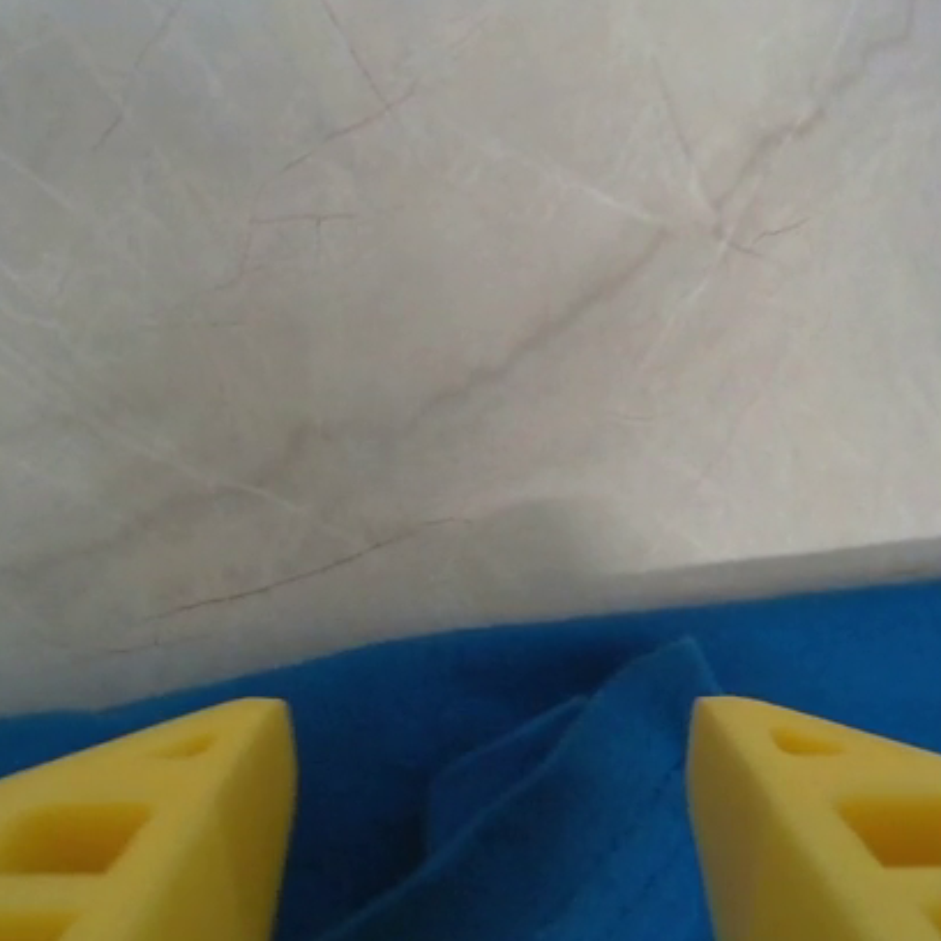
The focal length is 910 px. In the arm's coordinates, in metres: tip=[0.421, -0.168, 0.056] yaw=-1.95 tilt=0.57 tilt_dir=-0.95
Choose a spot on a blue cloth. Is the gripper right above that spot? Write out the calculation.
Blue cloth: at (492, 803)
Going straight down, the gripper lands at: (421, 677)
Error right in the image ≈ 0.009 m
Error up in the image ≈ -0.016 m
Image right, in the arm's axes = (cos(yaw), sin(yaw)) = (cos(-1.95), sin(-1.95)) = (-0.370, -0.929)
Image up, in the arm's axes = (-sin(yaw), cos(yaw)) = (0.929, -0.370)
Move = error right * image right + error up * image up = 0.009 * (-0.370, -0.929) + (-0.016) * (0.929, -0.370) = (-0.018, -0.002) m
Goal = tip + move = (0.421, -0.168) + (-0.018, -0.002) = (0.403, -0.170) m
Distance to move = sqrt((-0.018)^2 + (-0.002)^2) = 0.018 m
Lined up (within 0.02 m)? 0.018 < 0.02, so yes
